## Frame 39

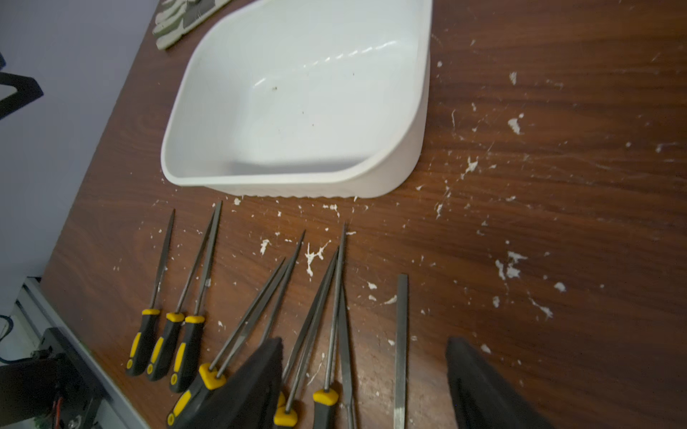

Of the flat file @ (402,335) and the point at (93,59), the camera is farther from the point at (93,59).
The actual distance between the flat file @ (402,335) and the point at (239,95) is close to 30.4 cm.
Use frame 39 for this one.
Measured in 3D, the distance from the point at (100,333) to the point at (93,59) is 54.7 cm.
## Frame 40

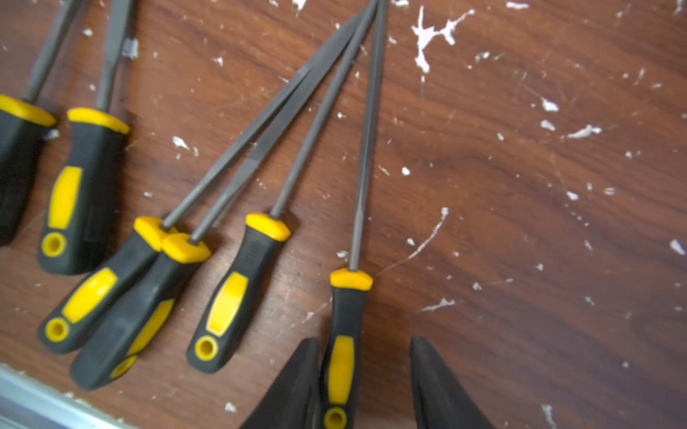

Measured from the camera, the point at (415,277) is 10.7 cm away.
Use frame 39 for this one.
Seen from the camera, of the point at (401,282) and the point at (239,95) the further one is the point at (239,95).
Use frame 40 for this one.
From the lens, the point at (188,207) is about 10.6 cm away.
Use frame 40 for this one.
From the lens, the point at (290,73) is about 11.1 cm away.
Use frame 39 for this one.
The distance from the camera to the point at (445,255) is 16.6 cm.
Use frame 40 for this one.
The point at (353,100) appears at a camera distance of 11.0 cm.
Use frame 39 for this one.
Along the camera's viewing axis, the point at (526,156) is 15.8 cm out.
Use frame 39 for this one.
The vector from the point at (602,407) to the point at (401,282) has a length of 11.2 cm.
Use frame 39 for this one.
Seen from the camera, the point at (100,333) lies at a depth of 33.9 cm.
